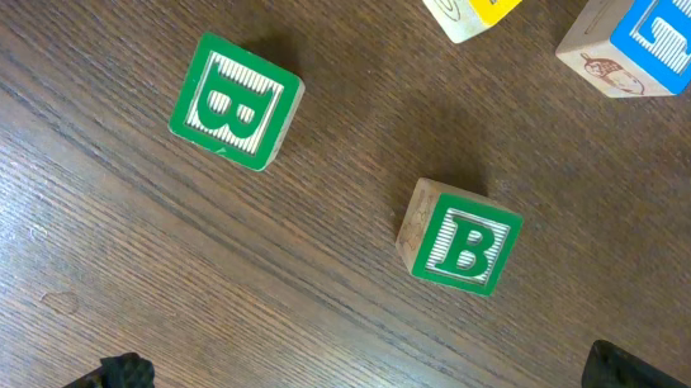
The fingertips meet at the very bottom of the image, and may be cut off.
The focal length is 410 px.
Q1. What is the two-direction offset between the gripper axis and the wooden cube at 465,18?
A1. Right 1.4 inches; up 3.0 inches

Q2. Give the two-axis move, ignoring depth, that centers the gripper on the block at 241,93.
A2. Left 1.3 inches; up 2.2 inches

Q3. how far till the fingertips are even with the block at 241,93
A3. 2.0 inches

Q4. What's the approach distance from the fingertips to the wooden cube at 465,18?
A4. 2.8 inches

